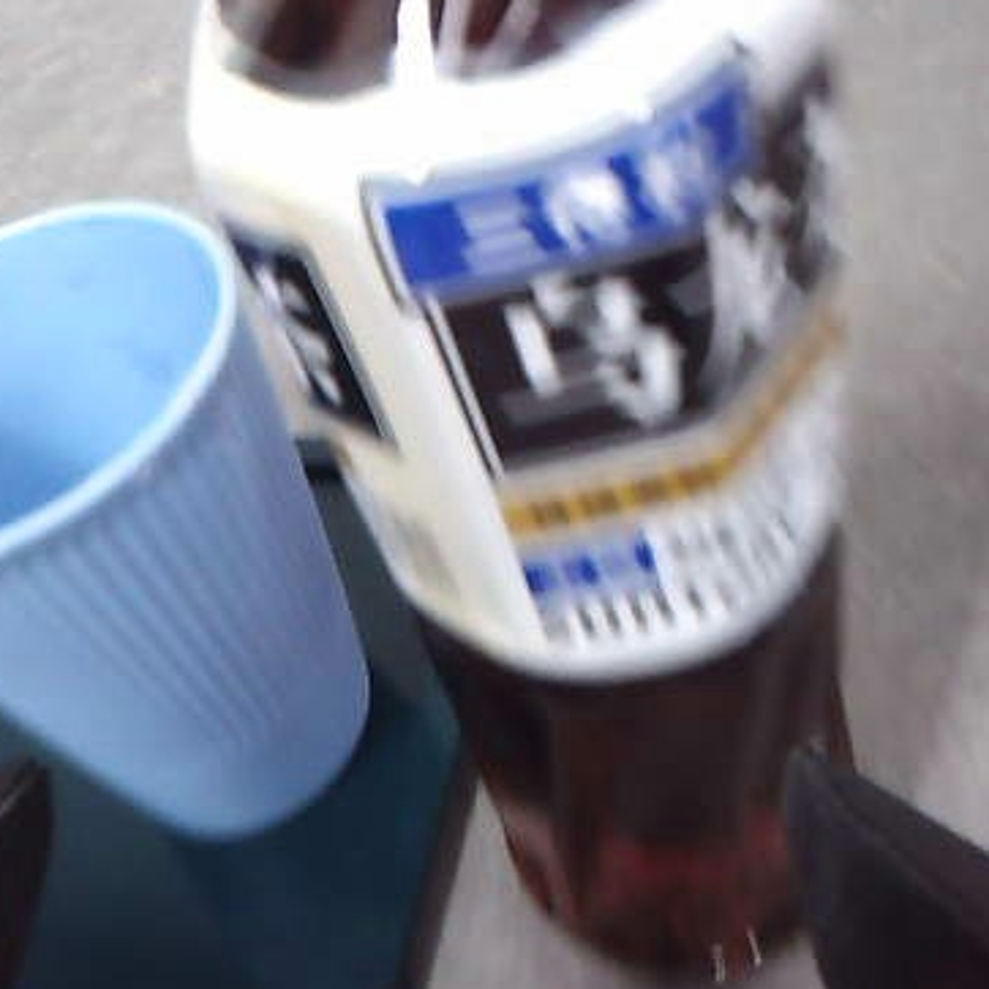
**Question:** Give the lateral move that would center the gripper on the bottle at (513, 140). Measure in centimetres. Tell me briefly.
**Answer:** Maybe 0.7 cm right.

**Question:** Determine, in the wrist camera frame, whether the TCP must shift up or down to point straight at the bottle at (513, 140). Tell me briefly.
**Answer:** Up, as the camera sees it.

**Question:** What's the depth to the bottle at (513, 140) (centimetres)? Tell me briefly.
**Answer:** Roughly 9.7 cm.

